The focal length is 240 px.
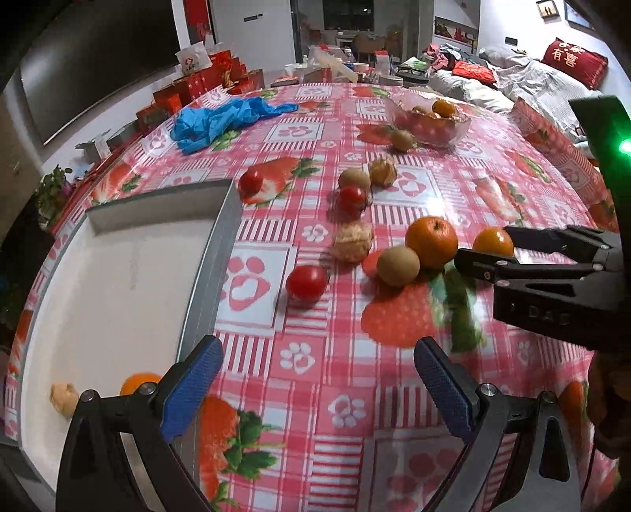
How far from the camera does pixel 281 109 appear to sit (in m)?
0.364

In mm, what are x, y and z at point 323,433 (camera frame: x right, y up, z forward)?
(3, -86, 106)

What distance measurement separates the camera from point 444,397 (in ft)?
0.243

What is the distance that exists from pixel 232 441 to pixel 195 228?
0.170 m

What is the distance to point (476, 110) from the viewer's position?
406 mm

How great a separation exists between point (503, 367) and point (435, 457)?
0.234 ft

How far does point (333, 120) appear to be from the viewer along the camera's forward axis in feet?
1.059

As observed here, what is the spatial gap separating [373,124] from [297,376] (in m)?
0.346

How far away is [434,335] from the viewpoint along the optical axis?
0.133 meters

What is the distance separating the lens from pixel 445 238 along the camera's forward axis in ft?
0.462

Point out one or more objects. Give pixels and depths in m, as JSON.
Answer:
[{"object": "white rectangular tray", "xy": [117, 275], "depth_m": 0.168}]

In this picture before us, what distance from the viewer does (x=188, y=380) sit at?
7.5 centimetres

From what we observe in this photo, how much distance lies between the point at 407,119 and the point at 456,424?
31.1cm

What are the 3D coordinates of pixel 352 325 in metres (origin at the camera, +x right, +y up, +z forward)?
(0.021, -0.034, 0.141)

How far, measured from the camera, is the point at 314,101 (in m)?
0.397

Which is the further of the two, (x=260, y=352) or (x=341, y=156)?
(x=341, y=156)

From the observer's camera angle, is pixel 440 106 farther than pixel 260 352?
Yes

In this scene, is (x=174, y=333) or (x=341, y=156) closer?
(x=174, y=333)
